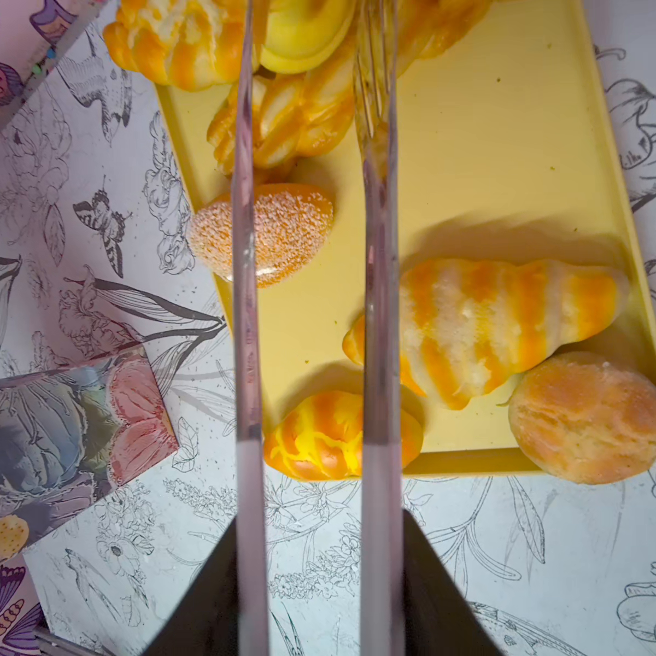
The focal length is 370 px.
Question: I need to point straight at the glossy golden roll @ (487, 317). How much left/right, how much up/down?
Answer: Move the gripper 8.1 cm to the right and 0.7 cm up.

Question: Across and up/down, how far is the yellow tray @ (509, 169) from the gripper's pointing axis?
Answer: In the tool frame, pointing the fingers straight at the yellow tray @ (509, 169) calls for a shift of 10.1 cm to the right and 6.7 cm up.

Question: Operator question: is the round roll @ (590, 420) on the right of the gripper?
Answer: Yes

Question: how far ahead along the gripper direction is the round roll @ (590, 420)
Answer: I'd say 7.7 cm.

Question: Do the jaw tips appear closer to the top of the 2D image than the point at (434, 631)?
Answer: Yes.

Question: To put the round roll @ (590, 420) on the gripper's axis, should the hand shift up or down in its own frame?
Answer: In the gripper's frame, the vertical direction toward the round roll @ (590, 420) is down.

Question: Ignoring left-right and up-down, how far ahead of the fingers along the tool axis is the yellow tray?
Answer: 15.6 cm forward.

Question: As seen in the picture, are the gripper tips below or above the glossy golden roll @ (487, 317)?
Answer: The gripper tips appear below the glossy golden roll @ (487, 317) in the picture.

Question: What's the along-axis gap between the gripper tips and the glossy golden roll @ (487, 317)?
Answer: 10.5 cm forward.

